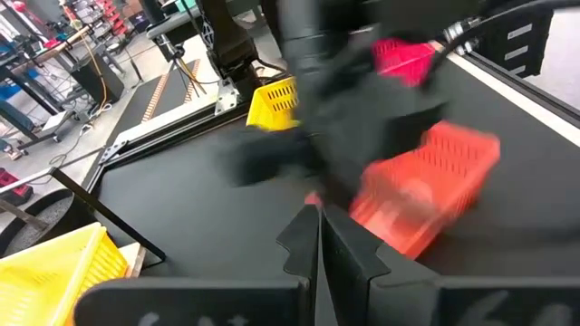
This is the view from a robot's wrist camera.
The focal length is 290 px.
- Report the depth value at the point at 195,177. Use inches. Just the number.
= 19.6
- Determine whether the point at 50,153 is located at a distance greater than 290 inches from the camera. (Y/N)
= N
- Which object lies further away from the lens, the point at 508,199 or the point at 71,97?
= point at 71,97
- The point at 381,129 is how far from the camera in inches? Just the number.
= 6.6
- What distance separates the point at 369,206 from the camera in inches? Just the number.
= 12.5
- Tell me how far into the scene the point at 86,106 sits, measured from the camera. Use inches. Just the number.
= 144.7
